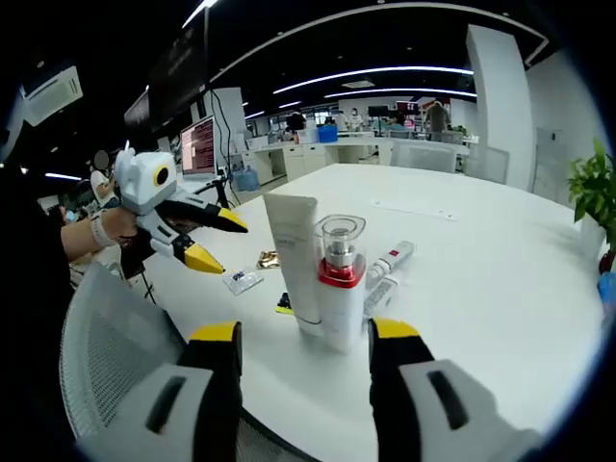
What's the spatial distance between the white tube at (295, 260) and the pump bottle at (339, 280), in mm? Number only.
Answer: 50
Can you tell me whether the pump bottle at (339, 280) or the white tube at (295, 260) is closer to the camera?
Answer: pump bottle
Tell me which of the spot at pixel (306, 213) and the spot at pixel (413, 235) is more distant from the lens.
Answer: spot at pixel (413, 235)
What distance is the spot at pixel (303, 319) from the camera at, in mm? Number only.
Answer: 229
